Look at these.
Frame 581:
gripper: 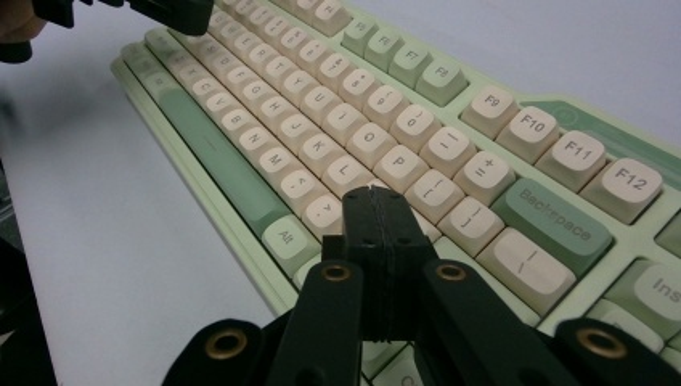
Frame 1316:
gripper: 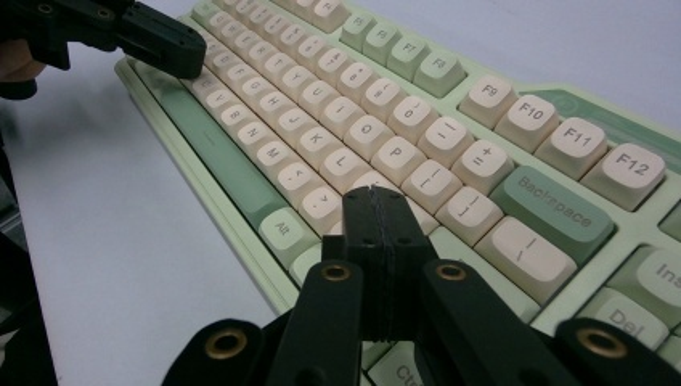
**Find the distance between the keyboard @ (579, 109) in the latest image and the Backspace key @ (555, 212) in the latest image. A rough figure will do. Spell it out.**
Five centimetres.

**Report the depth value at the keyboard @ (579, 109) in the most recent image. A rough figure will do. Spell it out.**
Fourteen centimetres.

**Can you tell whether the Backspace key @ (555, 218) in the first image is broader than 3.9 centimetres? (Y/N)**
N.

